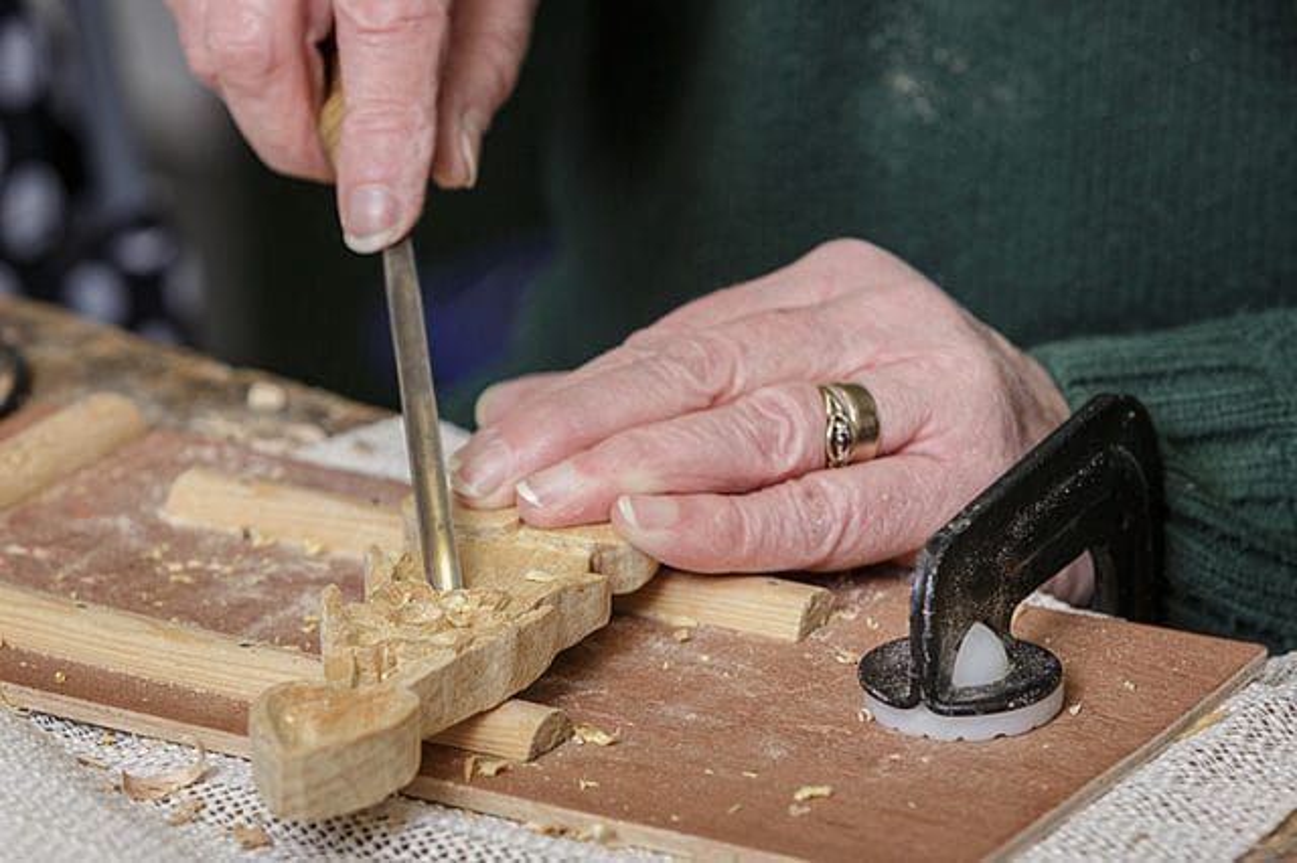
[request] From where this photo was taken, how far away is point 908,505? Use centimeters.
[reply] 77.3 centimetres
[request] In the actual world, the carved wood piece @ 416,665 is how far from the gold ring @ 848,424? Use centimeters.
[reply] 17.4 centimetres
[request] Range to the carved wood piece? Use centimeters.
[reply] 65.2 centimetres
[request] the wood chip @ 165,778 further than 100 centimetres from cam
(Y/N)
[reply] N
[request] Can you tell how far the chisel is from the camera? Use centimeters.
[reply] 75.3 centimetres
